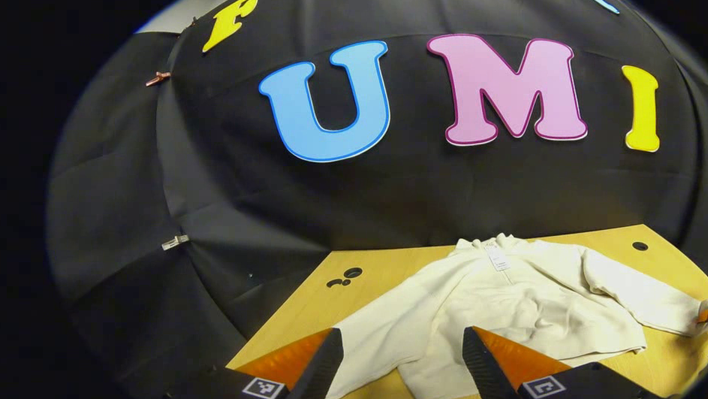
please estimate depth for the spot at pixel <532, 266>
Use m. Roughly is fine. 0.42 metres
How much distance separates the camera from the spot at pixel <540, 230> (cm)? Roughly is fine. 50 centimetres
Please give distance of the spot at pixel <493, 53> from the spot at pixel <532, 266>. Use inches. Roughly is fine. 22 inches
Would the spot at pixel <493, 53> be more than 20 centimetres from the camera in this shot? Yes
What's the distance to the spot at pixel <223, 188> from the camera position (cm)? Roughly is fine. 73 centimetres
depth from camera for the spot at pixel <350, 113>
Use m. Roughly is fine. 0.54 metres
